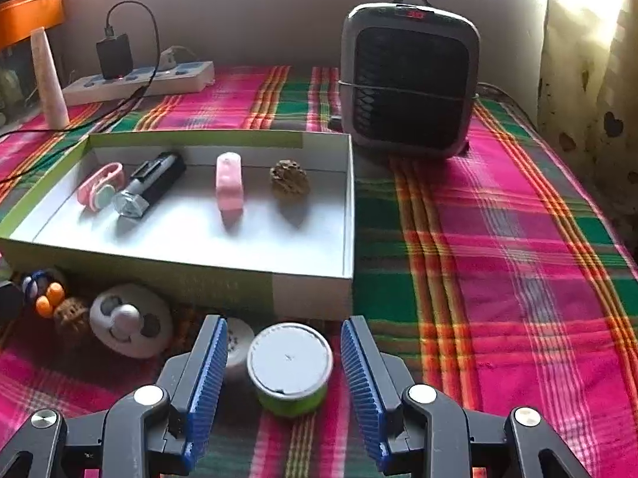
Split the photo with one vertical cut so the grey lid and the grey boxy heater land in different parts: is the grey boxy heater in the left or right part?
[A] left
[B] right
[B] right
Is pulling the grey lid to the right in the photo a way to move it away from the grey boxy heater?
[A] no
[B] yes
[A] no
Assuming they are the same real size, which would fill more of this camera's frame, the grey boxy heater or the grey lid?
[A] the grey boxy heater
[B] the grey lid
[B] the grey lid
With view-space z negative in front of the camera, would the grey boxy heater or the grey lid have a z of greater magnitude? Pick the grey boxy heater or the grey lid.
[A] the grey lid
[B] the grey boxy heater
[B] the grey boxy heater
